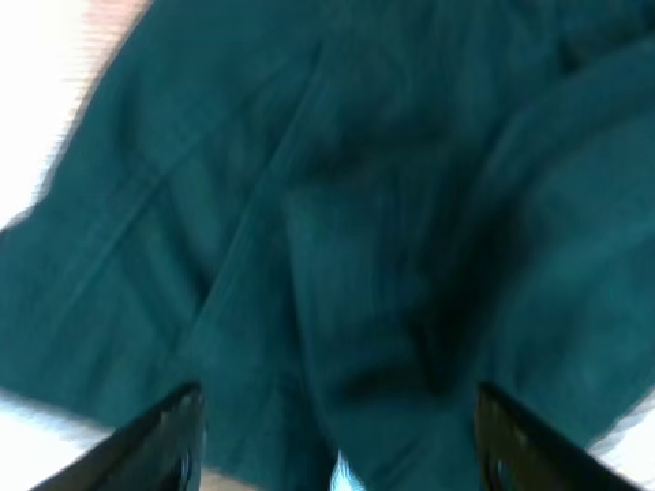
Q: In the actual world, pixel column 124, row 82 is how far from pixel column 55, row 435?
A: about 135 mm
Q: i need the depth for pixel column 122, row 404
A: about 176 mm
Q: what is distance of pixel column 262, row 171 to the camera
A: about 180 mm
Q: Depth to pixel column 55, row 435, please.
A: about 171 mm
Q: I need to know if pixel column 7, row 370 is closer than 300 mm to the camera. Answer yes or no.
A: yes
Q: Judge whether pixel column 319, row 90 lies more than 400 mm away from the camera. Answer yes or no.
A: no
